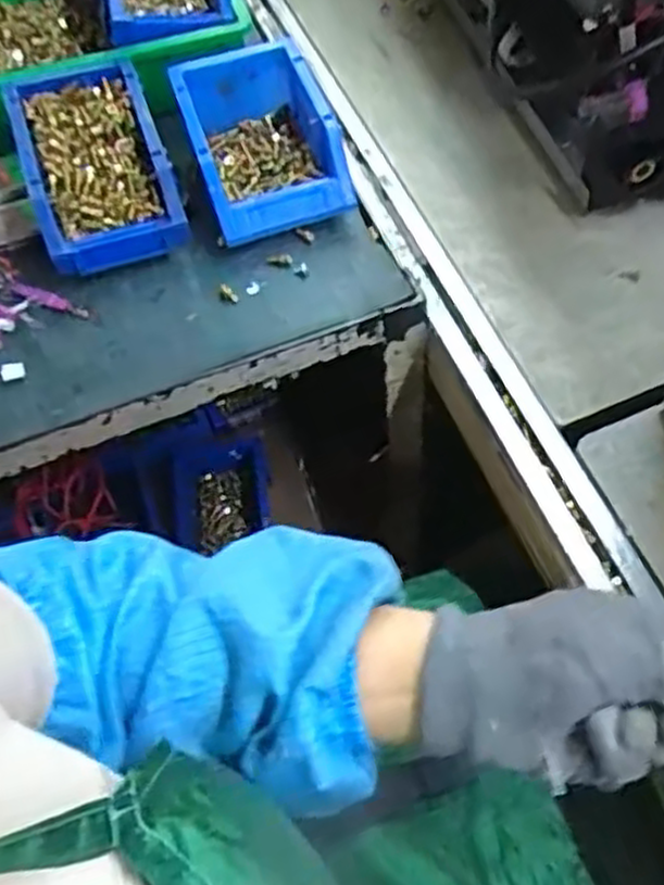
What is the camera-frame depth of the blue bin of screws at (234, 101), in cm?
65.6
